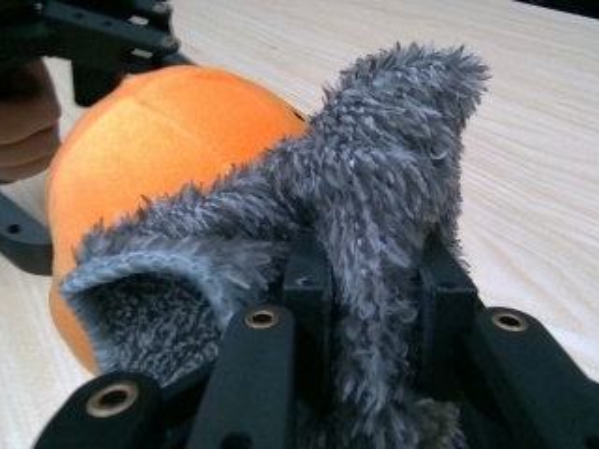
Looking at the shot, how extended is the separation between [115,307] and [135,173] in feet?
0.108

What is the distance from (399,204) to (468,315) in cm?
2.4

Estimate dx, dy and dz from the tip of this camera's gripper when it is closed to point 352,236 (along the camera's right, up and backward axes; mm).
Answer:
(-4, 4, 31)

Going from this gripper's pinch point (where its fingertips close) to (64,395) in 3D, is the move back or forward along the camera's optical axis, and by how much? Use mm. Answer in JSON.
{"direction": "forward", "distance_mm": 82}

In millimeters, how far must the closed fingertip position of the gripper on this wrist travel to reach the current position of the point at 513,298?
134

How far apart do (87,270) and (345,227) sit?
0.057 meters

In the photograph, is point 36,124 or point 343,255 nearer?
point 343,255

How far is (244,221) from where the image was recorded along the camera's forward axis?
0.092m

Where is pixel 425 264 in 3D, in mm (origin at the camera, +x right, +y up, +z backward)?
(25, -8, -78)

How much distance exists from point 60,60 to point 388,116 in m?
0.485

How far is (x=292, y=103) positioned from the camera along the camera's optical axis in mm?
348

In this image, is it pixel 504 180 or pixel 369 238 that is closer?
pixel 369 238

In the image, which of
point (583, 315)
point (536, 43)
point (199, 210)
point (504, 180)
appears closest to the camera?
point (199, 210)

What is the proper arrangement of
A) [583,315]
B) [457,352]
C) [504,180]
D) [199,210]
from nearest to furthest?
[457,352]
[199,210]
[583,315]
[504,180]

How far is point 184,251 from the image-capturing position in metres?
0.088

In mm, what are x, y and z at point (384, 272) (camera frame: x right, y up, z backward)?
(16, -9, -77)

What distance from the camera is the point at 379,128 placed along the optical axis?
0.084 metres

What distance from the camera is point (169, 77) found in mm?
116

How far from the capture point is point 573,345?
0.182 metres

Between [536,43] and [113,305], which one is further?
[536,43]

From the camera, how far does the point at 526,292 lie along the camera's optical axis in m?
0.202

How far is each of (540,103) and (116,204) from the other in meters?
0.331

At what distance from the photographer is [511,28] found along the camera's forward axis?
0.410 m

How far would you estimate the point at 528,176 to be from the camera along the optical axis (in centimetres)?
25.9

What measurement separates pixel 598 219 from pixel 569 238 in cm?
2.6

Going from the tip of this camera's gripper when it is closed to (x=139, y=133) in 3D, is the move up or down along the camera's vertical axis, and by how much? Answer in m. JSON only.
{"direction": "up", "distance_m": 0.030}

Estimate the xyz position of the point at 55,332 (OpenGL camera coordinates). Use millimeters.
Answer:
(-127, -56, -218)
